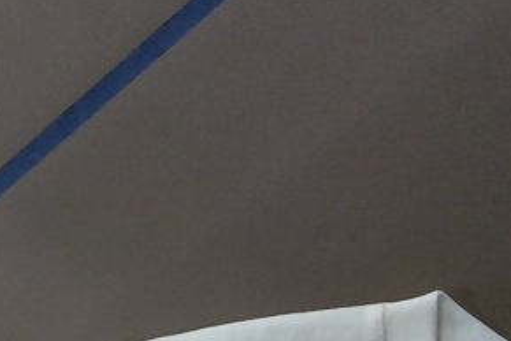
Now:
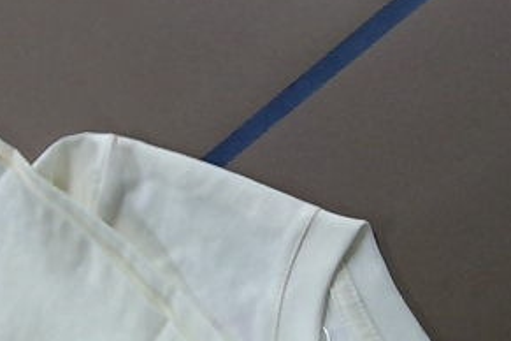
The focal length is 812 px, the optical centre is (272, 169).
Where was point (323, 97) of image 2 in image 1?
[198, 36]
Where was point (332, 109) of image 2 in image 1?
[208, 49]
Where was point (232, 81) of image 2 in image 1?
[104, 20]
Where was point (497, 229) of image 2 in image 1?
[374, 170]
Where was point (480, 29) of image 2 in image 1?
out of view
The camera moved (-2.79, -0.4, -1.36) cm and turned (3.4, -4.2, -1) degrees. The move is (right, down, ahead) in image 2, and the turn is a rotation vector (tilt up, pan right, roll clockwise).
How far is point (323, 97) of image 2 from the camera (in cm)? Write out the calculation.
Match in image 1: (198, 36)
Lens distortion: small
Corrected for the turn = (198, 36) rotated by (-3.4, 4.2, 1) degrees = (260, 85)
Parallax in x = 260 − 323 = -63 px
Pixels from centre = 260 − 272 = -12 px
Depth = (focal length × move right − pixels from centre × move ahead) / parallax = (812 × (-2.79) − (-12) × (-1.36)) / (-63) = (-2265.48 − 16.32) / (-63) = -2281.8 / (-63) = 36.2 cm
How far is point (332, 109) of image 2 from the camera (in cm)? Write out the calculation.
Match in image 1: (208, 49)
Lens distortion: small
Corrected for the turn = (208, 49) rotated by (-3.4, 4.2, 1) degrees = (270, 98)
Parallax in x = 270 − 332 = -62 px
Pixels from centre = 270 − 272 = -2 px
Depth = (focal length × move right − pixels from centre × move ahead) / parallax = (812 × (-2.79) − (-2) × (-1.36)) / (-62) = (-2265.48 − 2.72) / (-62) = -2268.2 / (-62) = 36.6 cm
